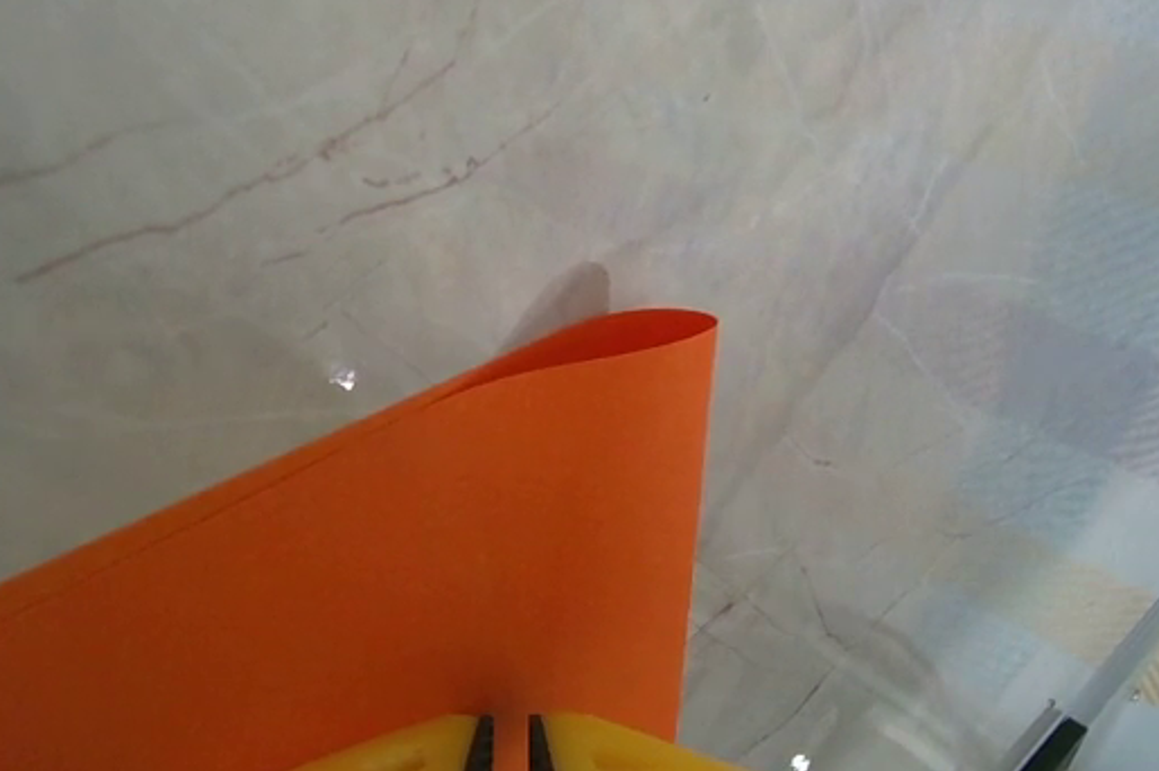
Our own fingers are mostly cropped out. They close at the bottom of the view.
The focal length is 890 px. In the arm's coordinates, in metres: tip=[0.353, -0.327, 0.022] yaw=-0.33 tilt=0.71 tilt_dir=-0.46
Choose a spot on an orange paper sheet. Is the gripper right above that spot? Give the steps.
Orange paper sheet: pixel (479, 548)
Going straight down, the gripper lands at: (503, 754)
Offset right in the image ≈ -0.002 m
Offset up in the image ≈ 0.029 m
Image right, in the arm's axes = (cos(yaw), sin(yaw)) = (cos(-0.33), sin(-0.33)) = (0.946, -0.324)
Image up, in the arm's axes = (-sin(yaw), cos(yaw)) = (0.324, 0.946)
Move = offset right * image right + offset up * image up = -0.002 * (0.946, -0.324) + 0.029 * (0.324, 0.946) = (0.008, 0.028) m
Target = tip + move = (0.353, -0.327) + (0.008, 0.028) = (0.361, -0.299) m
Distance to move = sqrt(0.008^2 + 0.028^2) = 0.029 m
Lined up (within 0.02 m)? 0.029 >= 0.02, so no
